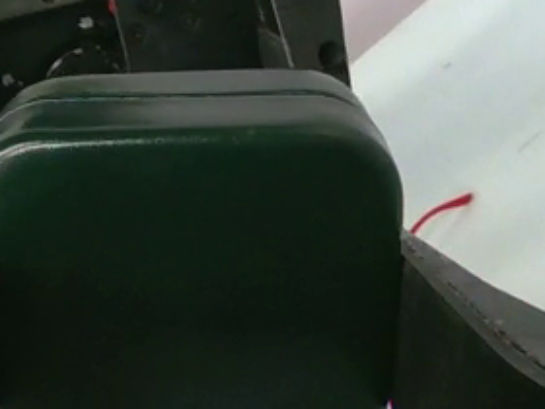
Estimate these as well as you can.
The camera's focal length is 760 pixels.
* **range to point (18, 300):** 12.4 cm
* **farther from camera (point (146, 394) vs point (538, 277)):** point (538, 277)
* **point (442, 355) z-depth:** 11.1 cm
* **3D dist point (146, 394) to point (538, 277):** 50.4 cm
* **farthest of point (191, 150) and point (16, 80):** point (16, 80)
